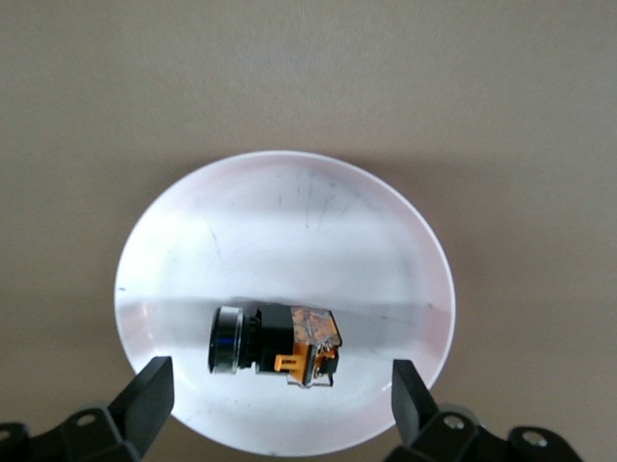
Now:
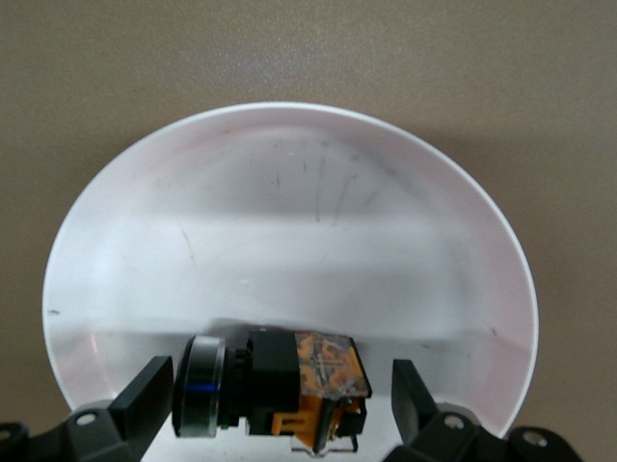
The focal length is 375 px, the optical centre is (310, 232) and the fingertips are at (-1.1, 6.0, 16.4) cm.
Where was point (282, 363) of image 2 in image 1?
[281, 324]
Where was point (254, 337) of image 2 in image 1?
[262, 309]
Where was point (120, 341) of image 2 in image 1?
[163, 311]
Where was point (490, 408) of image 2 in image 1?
[428, 359]
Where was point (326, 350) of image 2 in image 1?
[312, 318]
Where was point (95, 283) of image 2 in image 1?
[149, 270]
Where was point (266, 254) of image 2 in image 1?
[270, 250]
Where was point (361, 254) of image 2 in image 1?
[337, 250]
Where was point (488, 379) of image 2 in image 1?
[426, 339]
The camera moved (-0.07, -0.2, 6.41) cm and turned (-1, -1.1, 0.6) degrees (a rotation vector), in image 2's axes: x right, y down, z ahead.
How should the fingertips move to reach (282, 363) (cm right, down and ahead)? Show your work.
Match in image 1: (281, 324)
Lens distortion: small
Corrected for the turn = (281, 324) rotated by (1, 1.1, -0.6) degrees = (289, 317)
Shift in y = 317 - 363 = -46 px
Pixels from centre = 317 - 232 = 85 px
Depth = (focal length * move down - pixels from centre * move ahead) / shift = (375 * (-0.2) - 85 * 6.41) / (-46) = (-75 - 544.85) / (-46) = -619.85 / (-46) = 13.5 cm
Right of the camera = (x - centre x) * depth / focal length = (282 - 310) * 13.5 / 375 = -1.0 cm
Down from the camera = (y - centre y) * depth / focal length = (363 - 232) * 13.5 / 375 = 4.7 cm
Offset = (right, down, depth) - fingertips = (-1.0, 4.7, 13.5) - (-1.1, 6.0, 16.4) = (0.1, -1.3, -2.9) cm
Between the fingers? maybe
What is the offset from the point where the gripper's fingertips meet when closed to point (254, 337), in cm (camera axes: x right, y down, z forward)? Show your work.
Match in image 1: (262, 309)
Lens distortion: small
Corrected for the turn = (262, 309) rotated by (1, 1.1, -0.6) degrees = (270, 302)
Shift in y = 302 - 337 = -35 px
Pixels from centre = 302 - 232 = 70 px
Depth = (focal length * move down - pixels from centre * move ahead) / shift = (375 * (-0.2) - 70 * 6.41) / (-35) = (-75 - 448.7) / (-35) = -523.7 / (-35) = 15.0 cm
Right of the camera = (x - centre x) * depth / focal length = (254 - 310) * 15.0 / 375 = -2.2 cm
Down from the camera = (y - centre y) * depth / focal length = (337 - 232) * 15.0 / 375 = 4.2 cm
Offset = (right, down, depth) - fingertips = (-2.2, 4.2, 15.0) - (-1.1, 6.0, 16.4) = (-1.1, -1.8, -1.4) cm
Between the fingers? no
